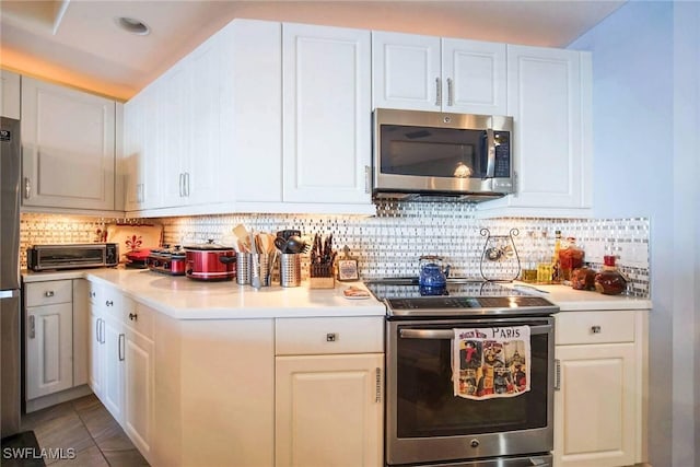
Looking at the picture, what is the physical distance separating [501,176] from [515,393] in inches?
41.2

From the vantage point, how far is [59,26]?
1.95 m

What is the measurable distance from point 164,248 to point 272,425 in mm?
1637

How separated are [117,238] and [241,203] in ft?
5.34

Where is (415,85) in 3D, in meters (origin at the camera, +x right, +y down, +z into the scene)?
(0.34, -0.77, 1.79)

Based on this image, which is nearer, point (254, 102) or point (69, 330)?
point (254, 102)

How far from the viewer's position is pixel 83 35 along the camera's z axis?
2025mm

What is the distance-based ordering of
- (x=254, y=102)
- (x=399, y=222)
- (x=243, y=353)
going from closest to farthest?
(x=243, y=353)
(x=254, y=102)
(x=399, y=222)

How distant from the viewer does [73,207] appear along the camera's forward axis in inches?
93.3

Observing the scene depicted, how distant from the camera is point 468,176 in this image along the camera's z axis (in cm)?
179

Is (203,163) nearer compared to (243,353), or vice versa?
(243,353)

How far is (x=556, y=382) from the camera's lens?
1571mm

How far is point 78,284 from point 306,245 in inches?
61.2

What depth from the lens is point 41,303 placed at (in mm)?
2119

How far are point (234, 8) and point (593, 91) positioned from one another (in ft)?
6.60

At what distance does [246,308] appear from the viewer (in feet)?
4.52

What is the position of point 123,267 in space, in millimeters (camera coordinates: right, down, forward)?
(-1665, 249, 2531)

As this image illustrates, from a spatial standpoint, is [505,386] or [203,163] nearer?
[505,386]

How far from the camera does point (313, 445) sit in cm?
142

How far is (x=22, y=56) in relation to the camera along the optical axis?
228cm

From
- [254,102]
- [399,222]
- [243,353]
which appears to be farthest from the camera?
[399,222]

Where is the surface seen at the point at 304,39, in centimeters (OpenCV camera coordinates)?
(-22, -96, 171)

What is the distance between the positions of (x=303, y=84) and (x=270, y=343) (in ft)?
4.03
